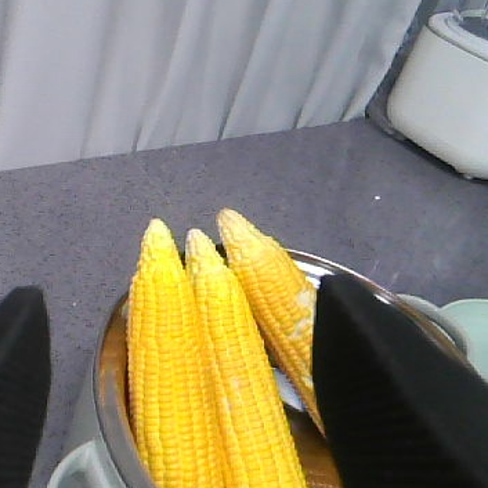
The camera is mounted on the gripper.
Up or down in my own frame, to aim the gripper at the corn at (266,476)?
down
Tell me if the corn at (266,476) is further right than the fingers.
yes
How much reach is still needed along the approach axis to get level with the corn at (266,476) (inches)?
7.0 in
